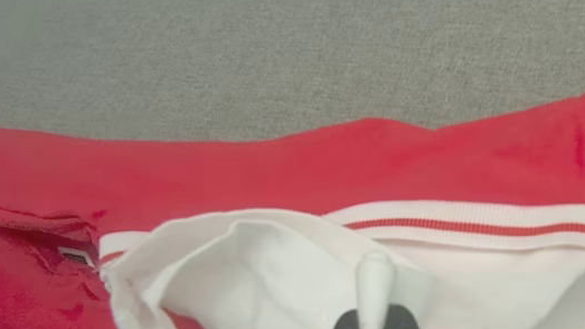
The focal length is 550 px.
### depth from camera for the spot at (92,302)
I'd say 9.0 inches.

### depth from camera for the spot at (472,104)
I'd say 9.0 inches.

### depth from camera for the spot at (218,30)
I'd say 12.8 inches.

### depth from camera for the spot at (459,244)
I'd say 5.6 inches.

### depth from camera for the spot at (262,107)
I'd say 10.6 inches.

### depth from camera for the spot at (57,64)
I'd say 14.4 inches.

